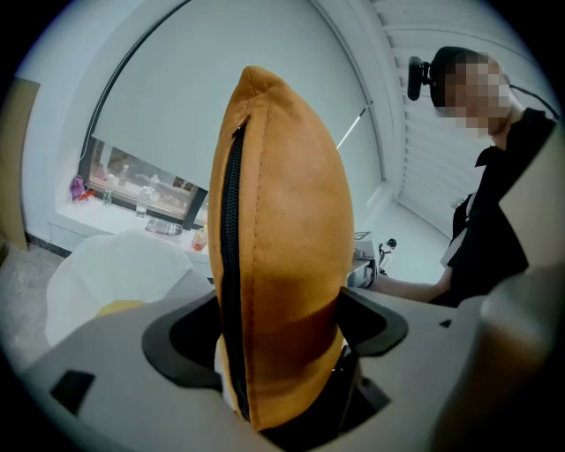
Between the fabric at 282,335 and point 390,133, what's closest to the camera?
The fabric at 282,335.
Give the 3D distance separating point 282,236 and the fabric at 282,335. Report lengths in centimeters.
5.8 cm.
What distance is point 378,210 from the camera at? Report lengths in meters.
2.505 m.
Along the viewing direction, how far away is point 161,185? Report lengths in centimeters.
99.1 cm.
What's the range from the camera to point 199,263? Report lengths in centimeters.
91.3 cm.
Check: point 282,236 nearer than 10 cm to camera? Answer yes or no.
Yes.
